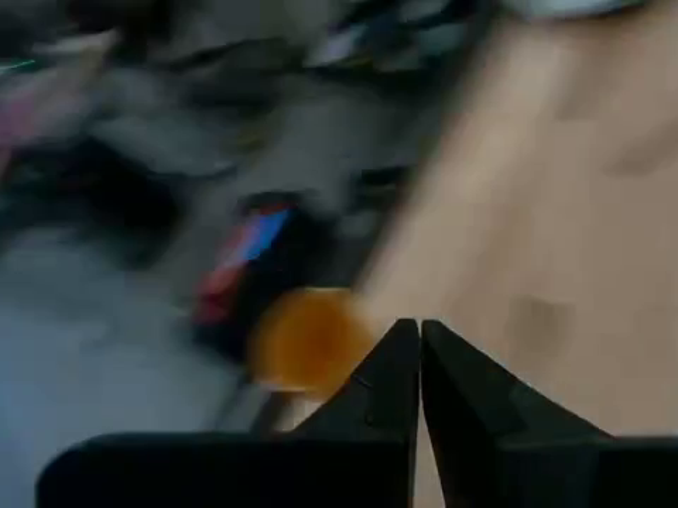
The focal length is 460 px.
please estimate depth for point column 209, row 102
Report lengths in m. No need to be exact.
2.83 metres
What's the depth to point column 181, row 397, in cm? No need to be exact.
176 centimetres
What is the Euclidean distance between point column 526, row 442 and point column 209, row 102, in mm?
3040 millimetres
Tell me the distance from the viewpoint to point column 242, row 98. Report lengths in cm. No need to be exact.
282 centimetres
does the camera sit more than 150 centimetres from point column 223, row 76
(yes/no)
yes
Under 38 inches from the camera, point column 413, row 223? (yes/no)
yes
